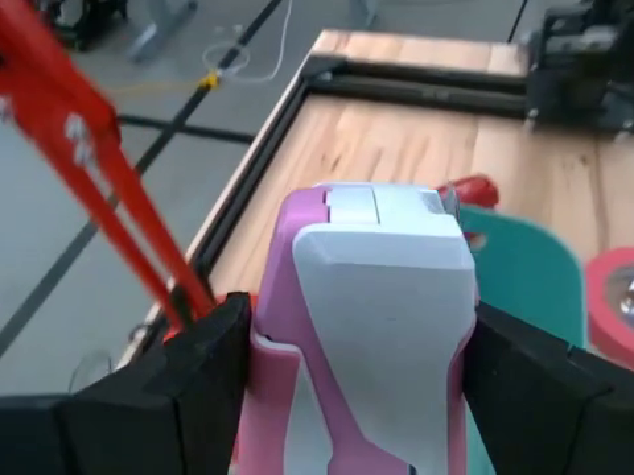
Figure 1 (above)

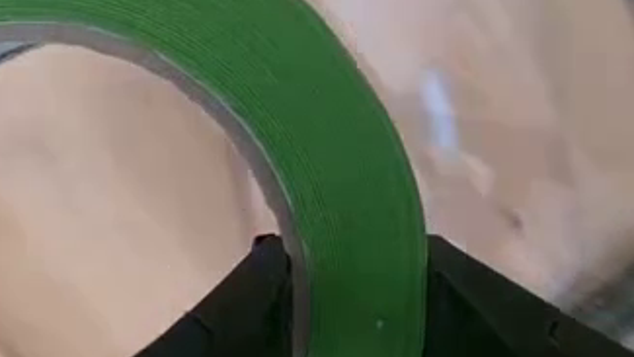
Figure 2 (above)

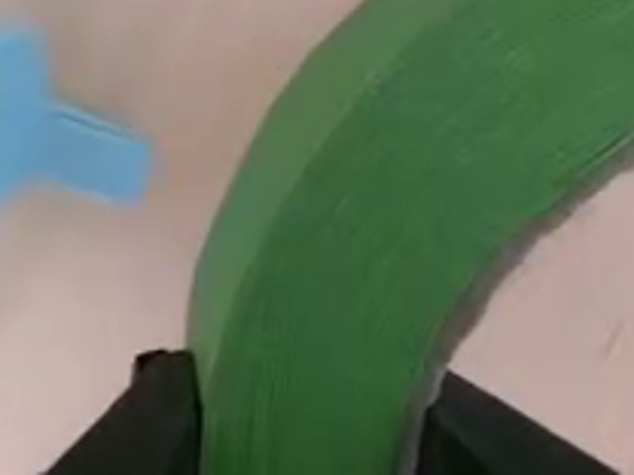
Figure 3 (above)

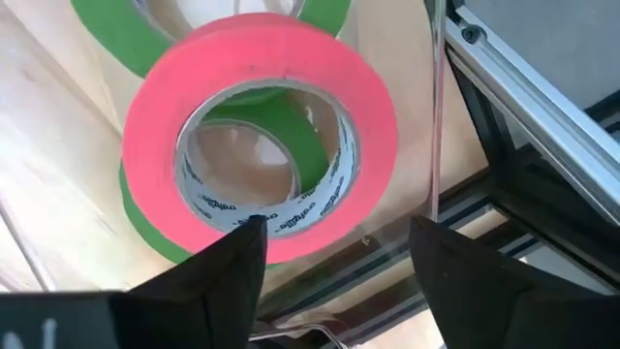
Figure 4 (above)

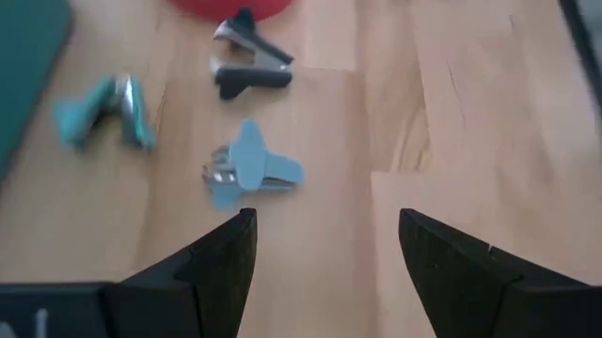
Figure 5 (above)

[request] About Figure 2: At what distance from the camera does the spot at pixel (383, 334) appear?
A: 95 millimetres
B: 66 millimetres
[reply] A
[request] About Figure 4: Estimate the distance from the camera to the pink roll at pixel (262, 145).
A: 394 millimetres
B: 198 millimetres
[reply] B
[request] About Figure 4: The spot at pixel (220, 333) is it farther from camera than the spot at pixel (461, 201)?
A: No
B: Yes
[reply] A
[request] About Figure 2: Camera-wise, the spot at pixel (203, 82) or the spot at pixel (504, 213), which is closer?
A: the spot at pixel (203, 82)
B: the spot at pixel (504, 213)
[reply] A
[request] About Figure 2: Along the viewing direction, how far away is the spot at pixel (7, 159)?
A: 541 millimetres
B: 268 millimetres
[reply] B
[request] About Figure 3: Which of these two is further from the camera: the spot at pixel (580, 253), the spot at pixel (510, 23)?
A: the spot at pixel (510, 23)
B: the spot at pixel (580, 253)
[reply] B
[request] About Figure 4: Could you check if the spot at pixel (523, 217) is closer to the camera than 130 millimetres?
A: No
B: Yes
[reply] A
